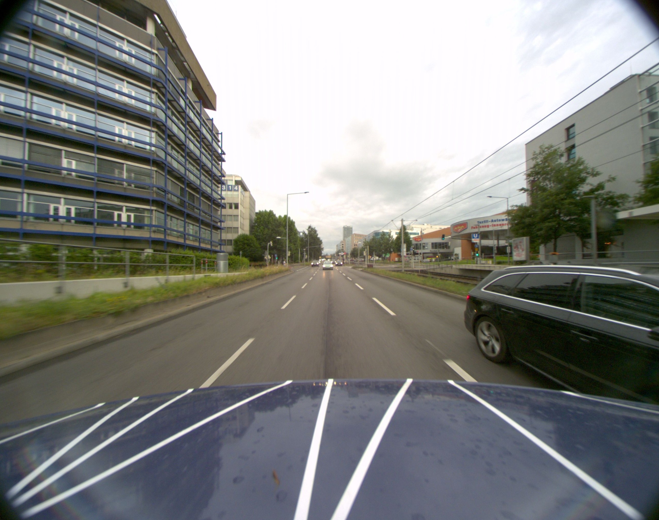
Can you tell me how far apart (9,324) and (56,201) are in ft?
74.5

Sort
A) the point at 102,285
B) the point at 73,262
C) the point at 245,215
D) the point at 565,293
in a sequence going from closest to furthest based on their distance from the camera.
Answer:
the point at 565,293
the point at 102,285
the point at 73,262
the point at 245,215

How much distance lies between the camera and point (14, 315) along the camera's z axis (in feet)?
16.5

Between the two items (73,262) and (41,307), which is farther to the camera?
(73,262)

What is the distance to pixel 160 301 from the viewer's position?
769 cm

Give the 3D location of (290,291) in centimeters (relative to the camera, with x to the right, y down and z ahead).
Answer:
(-223, 180, 1323)

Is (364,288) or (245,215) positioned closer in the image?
(364,288)

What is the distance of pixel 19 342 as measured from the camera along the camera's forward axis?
4074mm

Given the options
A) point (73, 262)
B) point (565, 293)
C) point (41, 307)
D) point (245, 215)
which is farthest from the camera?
point (245, 215)

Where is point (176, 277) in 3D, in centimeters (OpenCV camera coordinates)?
(-746, 89, 1142)

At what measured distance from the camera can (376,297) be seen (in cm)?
1016

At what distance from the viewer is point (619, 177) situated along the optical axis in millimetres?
27210

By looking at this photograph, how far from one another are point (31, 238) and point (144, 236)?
6600 millimetres

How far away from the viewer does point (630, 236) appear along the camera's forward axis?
2770 cm

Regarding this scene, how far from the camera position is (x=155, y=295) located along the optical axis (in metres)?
8.12

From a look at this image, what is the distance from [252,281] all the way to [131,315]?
9.92 metres

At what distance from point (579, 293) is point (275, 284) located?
1629 cm

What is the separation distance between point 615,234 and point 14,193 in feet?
178

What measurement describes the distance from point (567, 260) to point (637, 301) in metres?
45.7

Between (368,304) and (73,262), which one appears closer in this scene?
(368,304)

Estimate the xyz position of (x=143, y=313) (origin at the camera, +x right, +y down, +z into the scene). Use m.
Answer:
(-5.34, 1.52, 6.68)

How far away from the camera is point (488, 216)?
7819 centimetres

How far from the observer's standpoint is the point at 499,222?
7639cm
